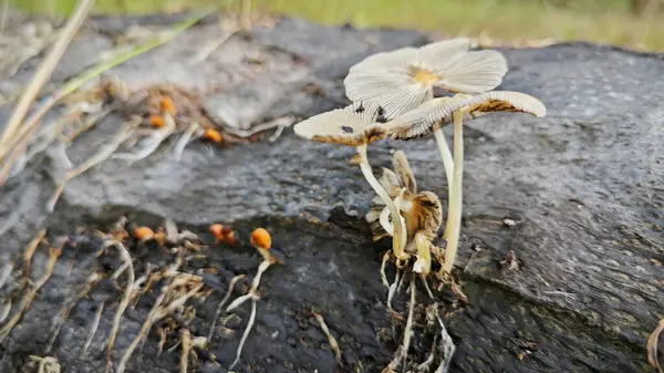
> How far away does the white mushroom cap at pixel x=423, y=74 sit from the point where this was shot? Use cm.
12.3
> the depth at the spot at x=607, y=320? Use cm.
11.0
> Please report the distance between the lens and the spot at x=320, y=269. Use cm.
13.3
> How far is the spot at x=607, y=320 to the white mushroom cap at pixel x=423, y=74? Use cm.
4.9
